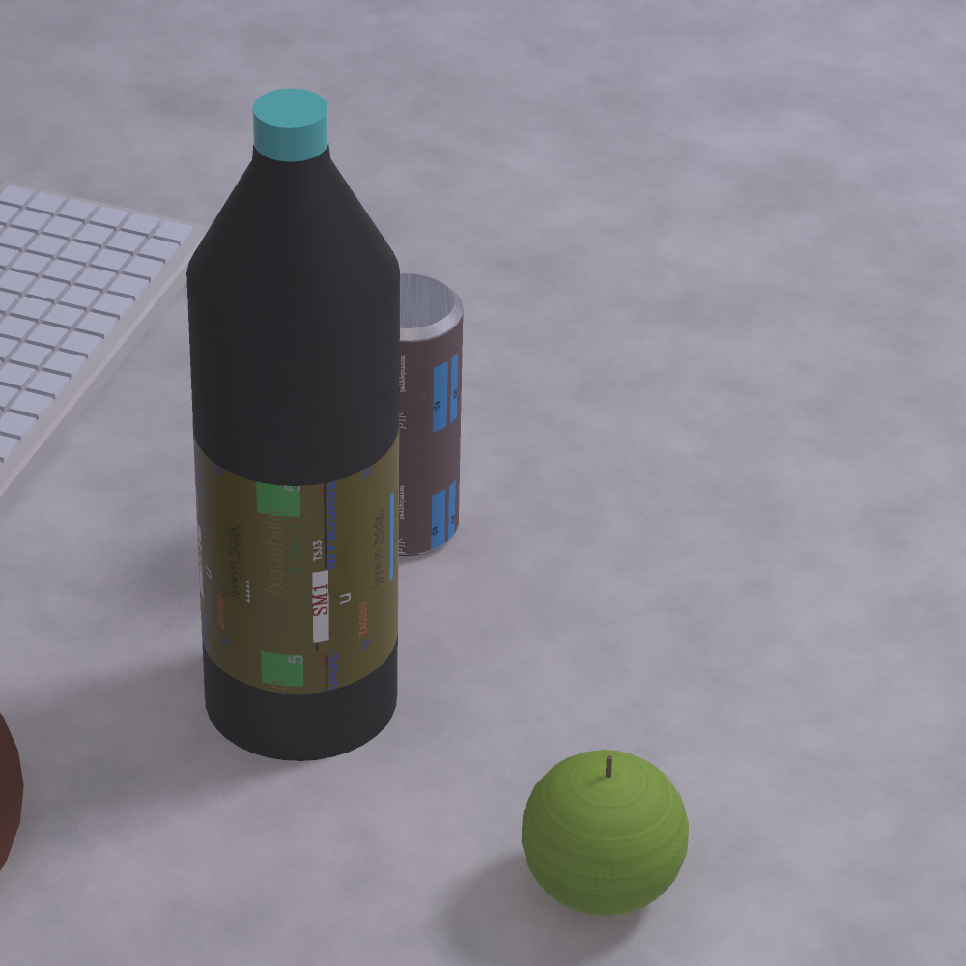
In this photo, of the bottle at <296, 448> and pixel <863, 452>, the one closer to the camera is the bottle at <296, 448>.
In this photo, of pixel <500, 662> and pixel <310, 282>, the one closer to the camera is pixel <310, 282>.
In this photo, of pixel <405, 559> and pixel <555, 804>, the one closer to the camera is pixel <555, 804>.
The image puts pixel <209, 473> at a depth of 1.35 metres.
Taking depth into account, the bottle at <296, 448> and pixel <863, 452> are 0.40 metres apart.
The distance from the camera to pixel <384, 878> comes out to 1.36 metres.
Between pixel <209, 473> and pixel <384, 878>, the distance is 0.19 metres.
